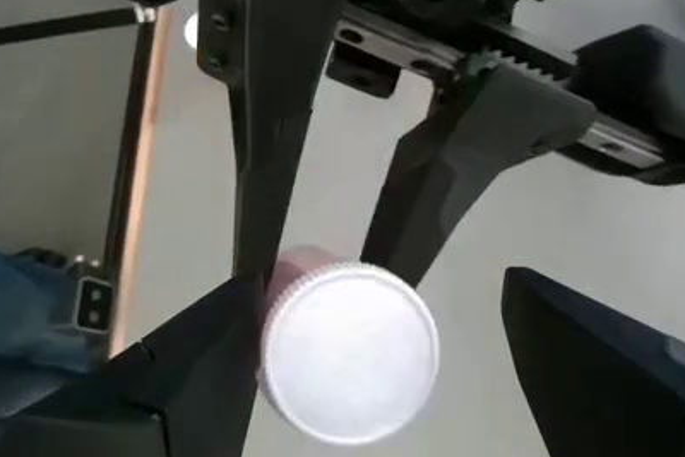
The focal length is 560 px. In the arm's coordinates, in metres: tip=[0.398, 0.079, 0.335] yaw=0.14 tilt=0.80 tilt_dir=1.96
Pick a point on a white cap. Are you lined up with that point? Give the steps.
White cap: pixel (350, 370)
Where the gripper would land if it went straight down: (395, 299)
Gap right in the picture: about -0.004 m
Gap up in the picture: about -0.016 m
Picture right, in the arm's axes = (cos(yaw), sin(yaw)) = (cos(0.14), sin(0.14)) = (0.990, 0.140)
Picture up, in the arm's axes = (-sin(yaw), cos(yaw)) = (-0.140, 0.990)
Move = gap right * picture right + gap up * picture up = -0.004 * (0.990, 0.140) + (-0.016) * (-0.140, 0.990) = (-0.002, -0.016) m
Goal = tip + move = (0.398, 0.079) + (-0.002, -0.016) = (0.396, 0.063) m
Length of the move = sqrt((-0.002)^2 + (-0.016)^2) = 0.016 m
Lined up (within 0.02 m)? 0.016 < 0.02, so yes
